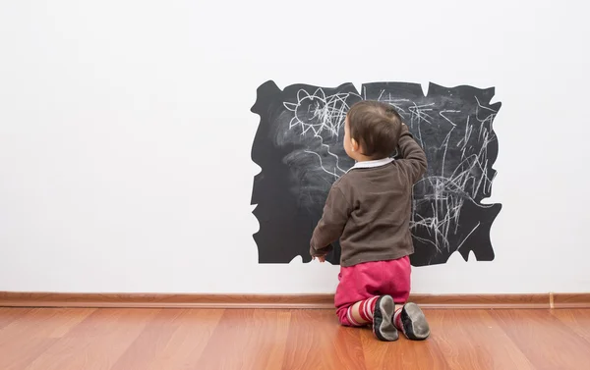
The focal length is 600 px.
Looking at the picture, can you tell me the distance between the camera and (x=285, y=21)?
6.43 feet

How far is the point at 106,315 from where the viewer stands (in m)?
2.03

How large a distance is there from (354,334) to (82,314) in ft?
3.03

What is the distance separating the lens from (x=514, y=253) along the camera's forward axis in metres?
2.05

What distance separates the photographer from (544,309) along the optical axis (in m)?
2.05

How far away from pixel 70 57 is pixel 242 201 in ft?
2.46

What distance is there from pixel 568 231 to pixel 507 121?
1.42 feet

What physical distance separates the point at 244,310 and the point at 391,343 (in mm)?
545

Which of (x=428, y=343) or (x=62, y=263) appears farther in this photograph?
(x=62, y=263)

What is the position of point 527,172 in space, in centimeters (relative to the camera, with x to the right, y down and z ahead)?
(78, -4, 202)

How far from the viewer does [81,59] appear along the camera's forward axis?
2.02 meters

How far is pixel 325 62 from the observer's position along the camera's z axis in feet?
6.47

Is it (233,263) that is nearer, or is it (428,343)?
(428,343)

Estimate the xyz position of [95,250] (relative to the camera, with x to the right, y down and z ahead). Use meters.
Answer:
(-0.69, 0.23, 2.10)

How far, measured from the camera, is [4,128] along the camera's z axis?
2066 mm

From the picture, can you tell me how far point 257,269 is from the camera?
2.08 m

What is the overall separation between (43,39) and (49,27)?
1.7 inches

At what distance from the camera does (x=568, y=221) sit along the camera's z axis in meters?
2.04

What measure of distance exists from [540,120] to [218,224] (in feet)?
3.70

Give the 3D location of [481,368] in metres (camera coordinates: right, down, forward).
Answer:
(0.49, 0.48, 1.59)
